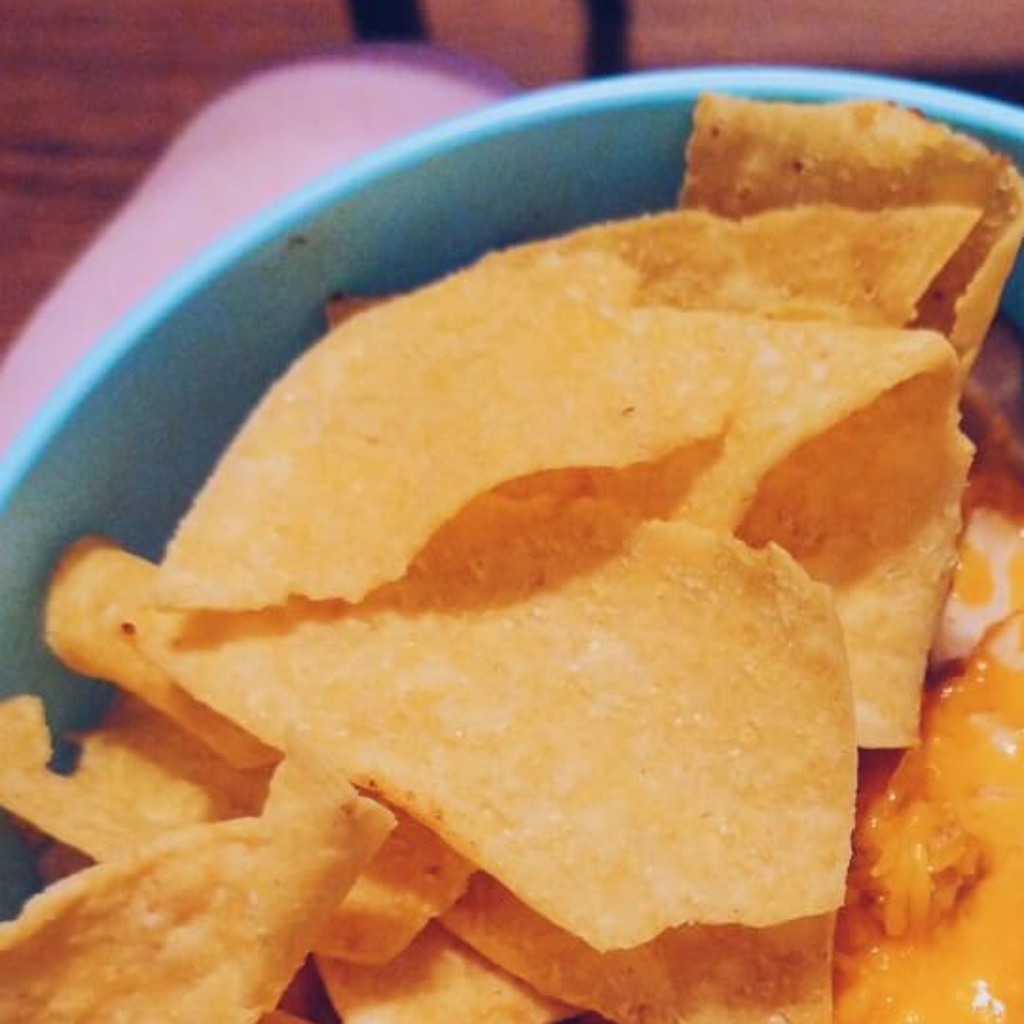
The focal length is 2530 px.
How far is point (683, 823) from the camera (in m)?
0.28
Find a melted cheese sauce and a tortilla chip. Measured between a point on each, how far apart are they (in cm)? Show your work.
Melted cheese sauce: pixel (977, 867), depth ~ 28.8 cm
Tortilla chip: pixel (585, 706), depth ~ 28.5 cm
Offset in the image plane ~ 4.8 cm
Depth offset = 28.8 - 28.5 = 0.3 cm
Total distance = sqrt(offset in the image plane**2 + depth offset**2) = sqrt(4.8**2 + 0.3**2) = 4.8 cm
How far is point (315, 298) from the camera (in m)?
0.30
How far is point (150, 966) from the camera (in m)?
0.28
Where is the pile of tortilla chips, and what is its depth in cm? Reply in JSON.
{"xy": [376, 996], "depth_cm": 28.9}
